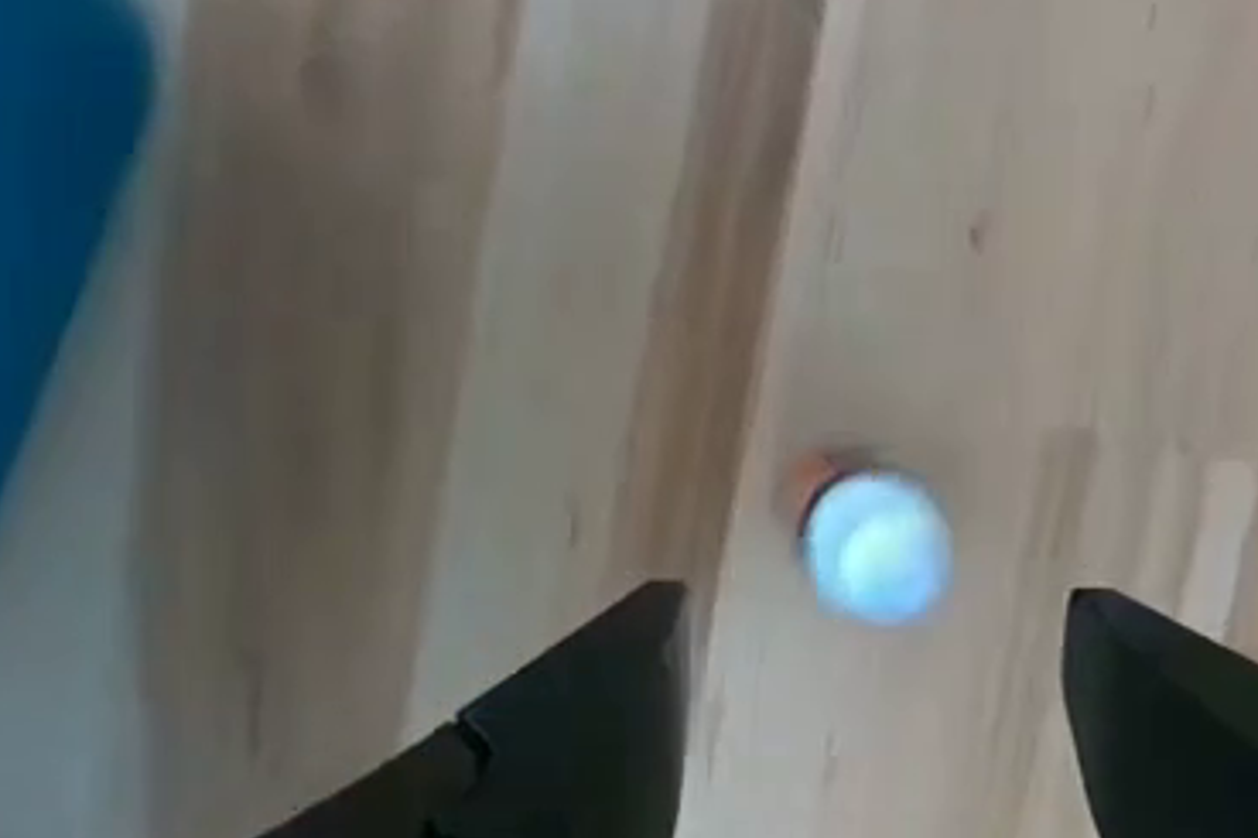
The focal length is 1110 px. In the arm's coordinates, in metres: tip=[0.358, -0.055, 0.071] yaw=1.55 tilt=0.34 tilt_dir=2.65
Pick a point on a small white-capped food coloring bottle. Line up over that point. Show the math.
Small white-capped food coloring bottle: at (873, 548)
Spot straight below the gripper: (847, 598)
Error right in the image ≈ 0.003 m
Error up in the image ≈ 0.006 m
Image right, in the arm's axes = (cos(yaw), sin(yaw)) = (cos(1.55), sin(1.55)) = (0.021, 1.000)
Image up, in the arm's axes = (-sin(yaw), cos(yaw)) = (-1.000, 0.021)
Move = error right * image right + error up * image up = 0.003 * (0.021, 1.000) + 0.006 * (-1.000, 0.021) = (-0.006, 0.003) m
Target = tip + move = (0.358, -0.055) + (-0.006, 0.003) = (0.352, -0.052) m
Length of the move = sqrt((-0.006)^2 + 0.003^2) = 0.007 m
Lined up before moving (within 0.02 m)? 0.007 < 0.02, so yes
